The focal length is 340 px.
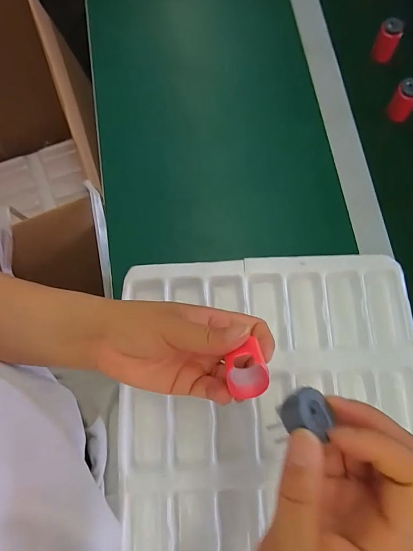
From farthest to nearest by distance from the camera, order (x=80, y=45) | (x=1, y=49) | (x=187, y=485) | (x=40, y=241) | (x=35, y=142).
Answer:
(x=80, y=45) → (x=35, y=142) → (x=1, y=49) → (x=40, y=241) → (x=187, y=485)

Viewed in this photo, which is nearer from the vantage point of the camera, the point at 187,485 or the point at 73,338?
the point at 73,338

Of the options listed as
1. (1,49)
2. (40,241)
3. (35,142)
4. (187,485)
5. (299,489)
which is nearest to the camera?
(299,489)

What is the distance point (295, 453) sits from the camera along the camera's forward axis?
0.145m

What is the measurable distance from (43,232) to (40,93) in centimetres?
32.3

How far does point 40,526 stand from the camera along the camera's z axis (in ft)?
0.617

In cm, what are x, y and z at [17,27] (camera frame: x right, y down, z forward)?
(-25.6, -33.2, 54.5)

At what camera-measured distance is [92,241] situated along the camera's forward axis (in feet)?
1.432

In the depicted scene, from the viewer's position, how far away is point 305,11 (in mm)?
629

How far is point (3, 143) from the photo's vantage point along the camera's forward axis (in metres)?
0.701

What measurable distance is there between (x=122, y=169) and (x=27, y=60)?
23.6 centimetres

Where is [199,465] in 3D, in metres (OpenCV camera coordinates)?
(-0.006, 0.195, 0.316)

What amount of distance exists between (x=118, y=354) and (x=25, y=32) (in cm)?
52.3

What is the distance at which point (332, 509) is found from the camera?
0.548ft

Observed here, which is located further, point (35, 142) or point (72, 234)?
point (35, 142)

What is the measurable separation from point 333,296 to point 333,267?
0.035m

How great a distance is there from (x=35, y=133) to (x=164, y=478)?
640 millimetres

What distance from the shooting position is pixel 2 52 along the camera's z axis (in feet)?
1.868

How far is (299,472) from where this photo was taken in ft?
0.463

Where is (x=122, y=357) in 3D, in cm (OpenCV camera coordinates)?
(-6.2, 6.5, 25.3)

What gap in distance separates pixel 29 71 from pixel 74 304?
0.481 metres

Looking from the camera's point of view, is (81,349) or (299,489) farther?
(81,349)

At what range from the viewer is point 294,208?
743mm
